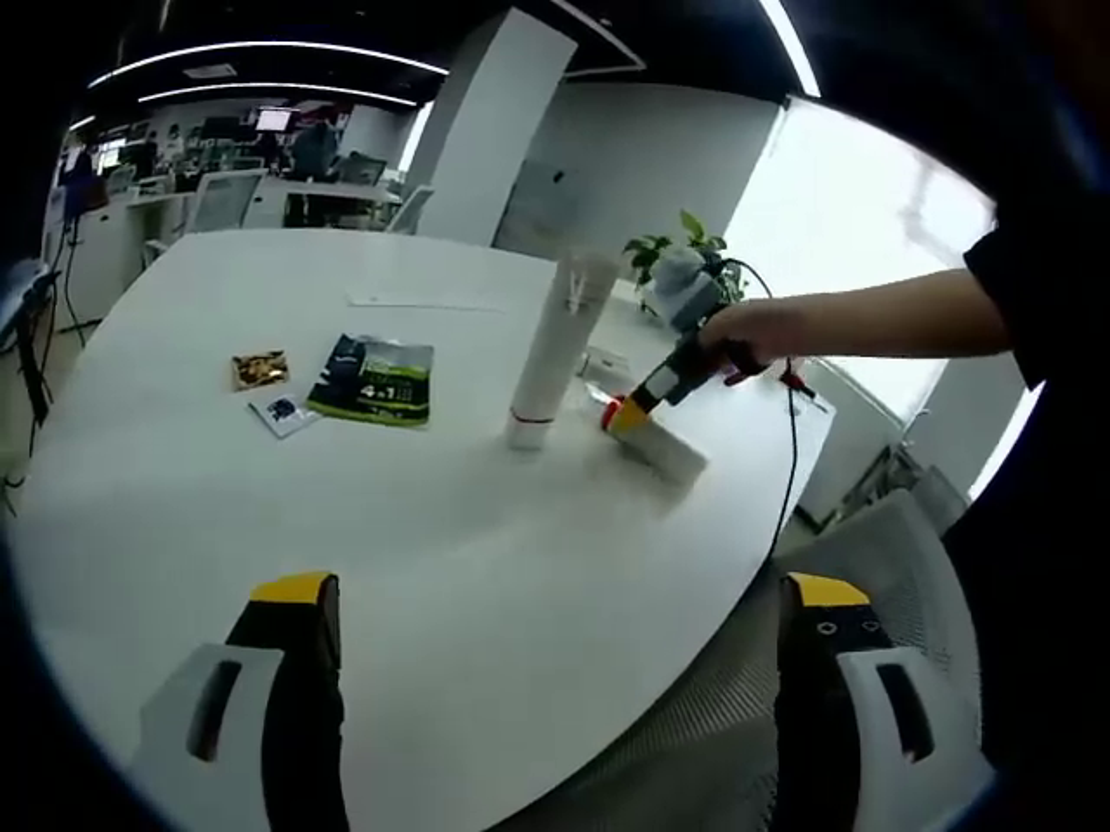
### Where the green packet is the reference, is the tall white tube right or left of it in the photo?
right

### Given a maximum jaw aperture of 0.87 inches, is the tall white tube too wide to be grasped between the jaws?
yes

